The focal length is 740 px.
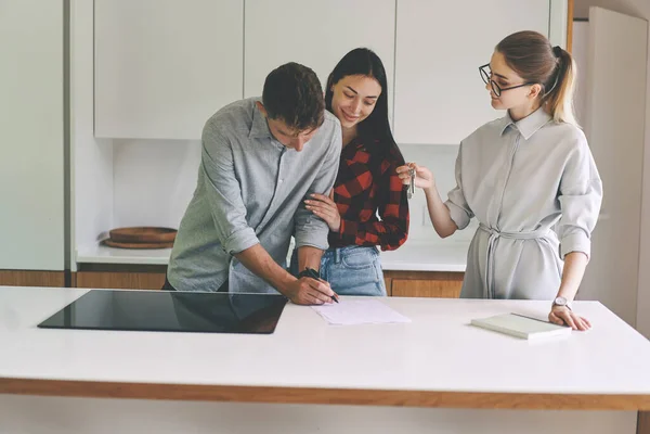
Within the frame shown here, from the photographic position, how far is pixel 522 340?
1.69 metres

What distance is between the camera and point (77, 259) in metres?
3.22

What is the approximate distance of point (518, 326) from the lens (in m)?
1.76

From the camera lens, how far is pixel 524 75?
6.60 feet

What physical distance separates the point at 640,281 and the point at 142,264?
8.14 ft

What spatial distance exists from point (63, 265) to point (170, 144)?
0.88 metres

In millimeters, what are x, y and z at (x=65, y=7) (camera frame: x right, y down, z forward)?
(-1108, -895, 3164)

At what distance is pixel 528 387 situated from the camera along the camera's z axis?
1359mm

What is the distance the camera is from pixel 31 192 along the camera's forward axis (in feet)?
10.4

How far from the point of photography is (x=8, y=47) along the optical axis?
123 inches

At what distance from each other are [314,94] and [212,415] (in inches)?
30.1

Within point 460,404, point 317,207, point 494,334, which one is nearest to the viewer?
point 460,404

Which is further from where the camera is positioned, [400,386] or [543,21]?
[543,21]

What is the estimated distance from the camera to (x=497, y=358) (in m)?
1.54

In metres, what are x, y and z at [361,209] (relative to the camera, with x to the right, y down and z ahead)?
(0.11, -0.02, 2.26)

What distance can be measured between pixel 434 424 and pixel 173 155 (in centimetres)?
260

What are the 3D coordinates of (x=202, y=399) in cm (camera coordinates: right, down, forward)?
(-22, 33, 136)

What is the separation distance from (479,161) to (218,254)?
824 mm

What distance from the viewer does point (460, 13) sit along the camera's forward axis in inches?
130

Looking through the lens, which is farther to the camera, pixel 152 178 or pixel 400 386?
pixel 152 178

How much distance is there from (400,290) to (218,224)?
4.58ft

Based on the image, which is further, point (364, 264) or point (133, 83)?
point (133, 83)

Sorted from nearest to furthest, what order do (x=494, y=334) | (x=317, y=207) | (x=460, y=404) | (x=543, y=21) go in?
(x=460, y=404), (x=494, y=334), (x=317, y=207), (x=543, y=21)
